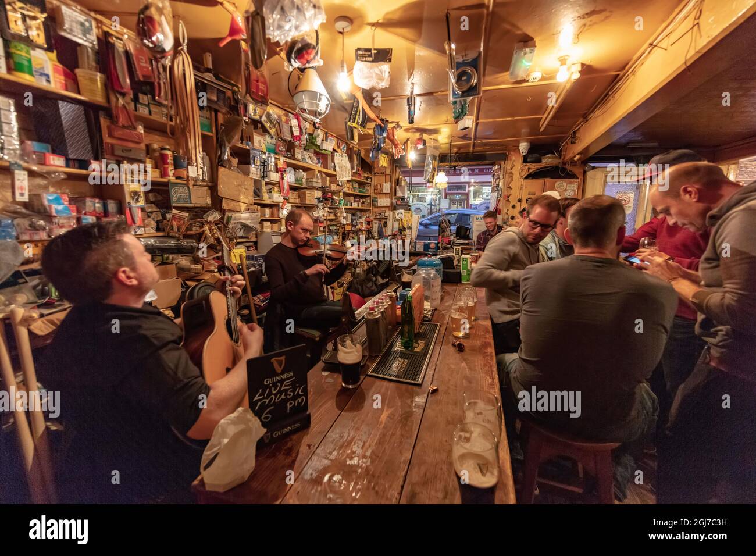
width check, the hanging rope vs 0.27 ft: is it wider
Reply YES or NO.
YES
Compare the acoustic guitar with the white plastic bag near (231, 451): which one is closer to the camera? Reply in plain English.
I'd say the white plastic bag.
